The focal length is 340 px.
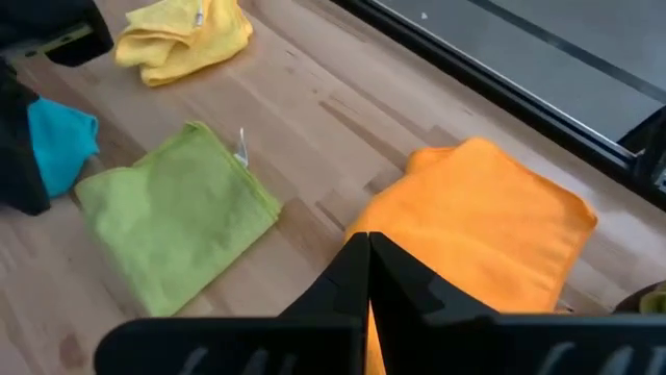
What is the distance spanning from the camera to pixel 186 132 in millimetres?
377

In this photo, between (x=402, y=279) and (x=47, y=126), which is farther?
(x=47, y=126)

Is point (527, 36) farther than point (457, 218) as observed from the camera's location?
Yes

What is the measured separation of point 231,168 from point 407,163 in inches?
7.33

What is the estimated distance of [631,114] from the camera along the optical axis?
1.456 meters

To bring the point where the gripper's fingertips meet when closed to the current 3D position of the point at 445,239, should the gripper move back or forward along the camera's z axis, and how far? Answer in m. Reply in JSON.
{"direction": "forward", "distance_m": 0.193}

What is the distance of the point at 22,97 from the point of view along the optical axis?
0.197m

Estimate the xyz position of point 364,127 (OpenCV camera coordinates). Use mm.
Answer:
(28, -69, 383)

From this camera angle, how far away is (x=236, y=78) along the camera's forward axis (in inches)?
16.59

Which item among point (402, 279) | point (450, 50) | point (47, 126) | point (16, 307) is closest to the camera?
point (402, 279)

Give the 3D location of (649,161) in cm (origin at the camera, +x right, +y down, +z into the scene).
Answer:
(29.8, -2.6, 32.1)

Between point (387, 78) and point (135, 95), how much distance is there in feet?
1.024

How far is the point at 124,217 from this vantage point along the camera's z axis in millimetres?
340

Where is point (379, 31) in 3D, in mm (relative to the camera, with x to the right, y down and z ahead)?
(53, -211, 452)

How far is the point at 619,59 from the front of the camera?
1.599m

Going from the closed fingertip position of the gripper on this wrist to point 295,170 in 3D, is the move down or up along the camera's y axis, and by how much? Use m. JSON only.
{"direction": "up", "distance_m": 0.038}

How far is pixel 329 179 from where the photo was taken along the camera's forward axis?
35.5 centimetres

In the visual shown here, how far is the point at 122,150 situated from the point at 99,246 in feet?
0.369

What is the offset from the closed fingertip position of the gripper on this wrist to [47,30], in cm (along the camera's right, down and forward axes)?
(-17.4, -10.7, 7.7)

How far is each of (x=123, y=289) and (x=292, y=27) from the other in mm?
373

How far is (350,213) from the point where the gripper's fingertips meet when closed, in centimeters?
22.8

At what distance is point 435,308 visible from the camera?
6.1cm

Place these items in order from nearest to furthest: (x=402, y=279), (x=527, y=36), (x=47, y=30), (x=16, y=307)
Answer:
(x=402, y=279), (x=47, y=30), (x=16, y=307), (x=527, y=36)

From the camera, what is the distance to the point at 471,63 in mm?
399

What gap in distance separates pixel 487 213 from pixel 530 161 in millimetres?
86

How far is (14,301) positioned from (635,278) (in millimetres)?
567

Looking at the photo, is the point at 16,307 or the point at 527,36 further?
the point at 527,36
